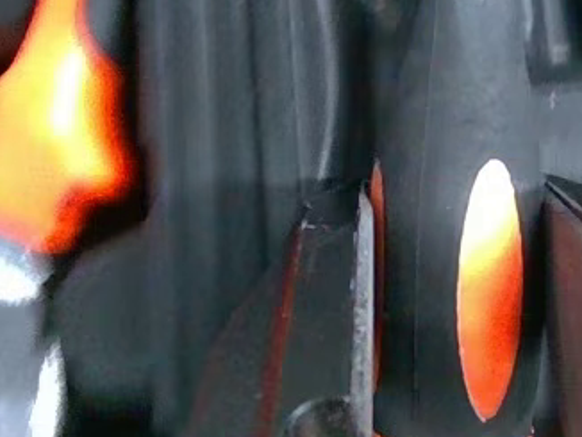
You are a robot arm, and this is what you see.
For this image, is pixel <257, 309> less than 200 mm away from the camera?

yes

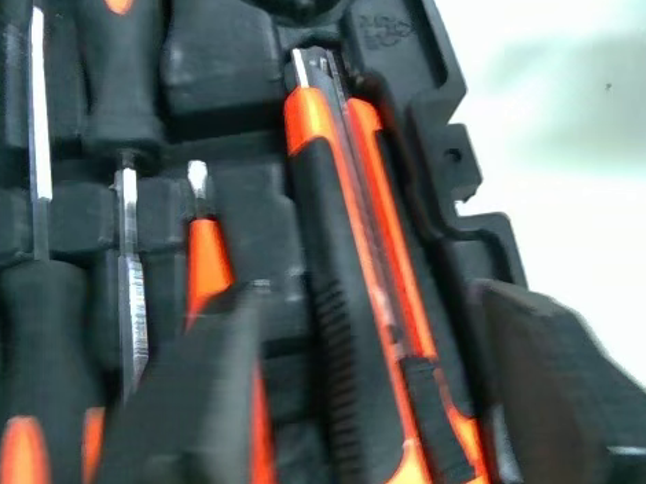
For this image, is pixel <46, 268> less than 96 mm away from the camera?

no

